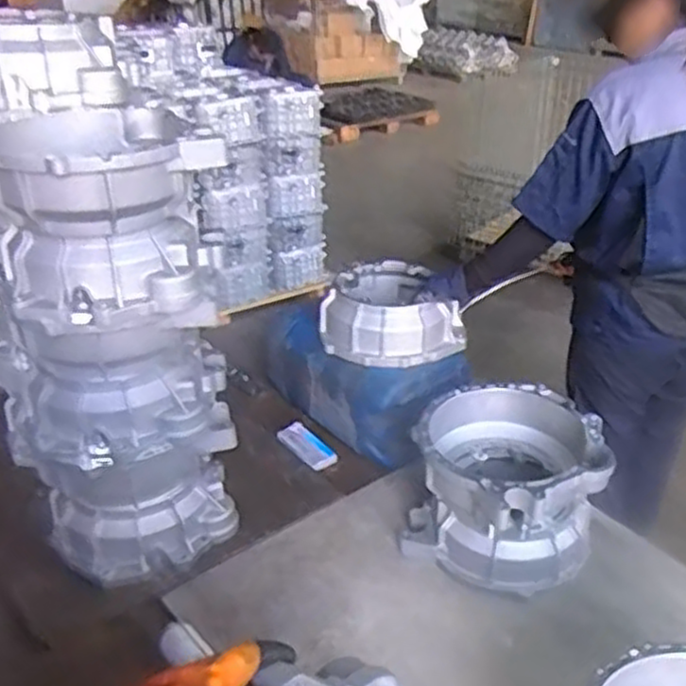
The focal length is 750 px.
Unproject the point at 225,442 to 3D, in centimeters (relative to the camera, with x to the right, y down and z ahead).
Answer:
(-21.1, 18.1, 136.4)

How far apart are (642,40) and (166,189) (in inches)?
34.22

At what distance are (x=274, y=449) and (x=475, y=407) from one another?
0.510 metres

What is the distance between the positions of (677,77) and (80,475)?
119.9cm

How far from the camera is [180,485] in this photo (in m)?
1.406

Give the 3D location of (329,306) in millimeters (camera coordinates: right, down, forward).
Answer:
(-29, -80, 1672)

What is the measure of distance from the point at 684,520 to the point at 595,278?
0.888 m

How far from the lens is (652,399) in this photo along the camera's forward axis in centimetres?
146.9

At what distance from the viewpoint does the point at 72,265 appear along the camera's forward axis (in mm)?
1193

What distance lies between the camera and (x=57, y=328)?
1.224 m

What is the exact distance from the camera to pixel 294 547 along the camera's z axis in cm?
144.0

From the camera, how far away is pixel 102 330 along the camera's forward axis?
3.999 feet

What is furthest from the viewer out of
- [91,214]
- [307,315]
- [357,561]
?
[307,315]

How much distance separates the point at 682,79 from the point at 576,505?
0.749 m

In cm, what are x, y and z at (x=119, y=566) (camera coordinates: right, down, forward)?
(-39.8, 40.1, 136.0)

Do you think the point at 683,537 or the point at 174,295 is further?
the point at 683,537

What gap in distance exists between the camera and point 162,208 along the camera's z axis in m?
1.213

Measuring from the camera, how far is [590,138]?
1256mm

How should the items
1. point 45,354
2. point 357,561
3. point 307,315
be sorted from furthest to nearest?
point 307,315 → point 357,561 → point 45,354

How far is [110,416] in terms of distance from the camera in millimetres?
1302

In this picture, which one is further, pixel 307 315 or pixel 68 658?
pixel 307 315

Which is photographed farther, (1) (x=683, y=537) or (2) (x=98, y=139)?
(1) (x=683, y=537)

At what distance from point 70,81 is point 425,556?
1.082m
